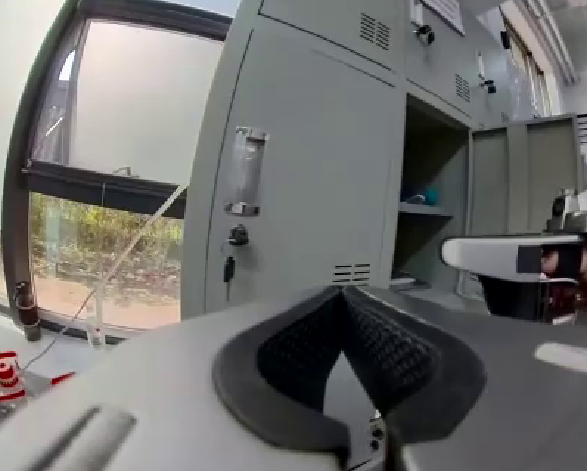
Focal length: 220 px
1. Are the camera and the spot at (x=474, y=149) separated by more than 0.9 m? Return JSON.
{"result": false}
2. Are the camera and the spot at (x=285, y=21) separated by more than 0.1 m? Return JSON.
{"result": true}
3. Are the camera and the spot at (x=322, y=205) separated by more than 0.5 m? Return JSON.
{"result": false}
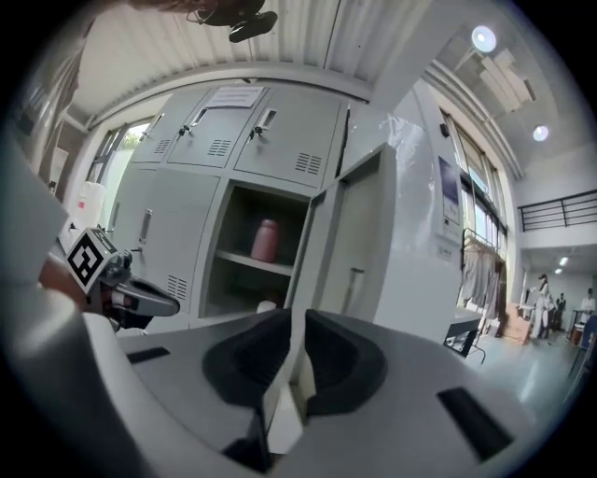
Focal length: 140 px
4. Are the camera and the spot at (x=208, y=148) separated by more than 0.15 m? Return JSON.
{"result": true}
5. Are the camera and the spot at (x=394, y=139) separated by more than 0.79 m? Return JSON.
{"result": false}
6. Are the camera and the spot at (x=279, y=167) separated by more than 0.1 m? Return JSON.
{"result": true}
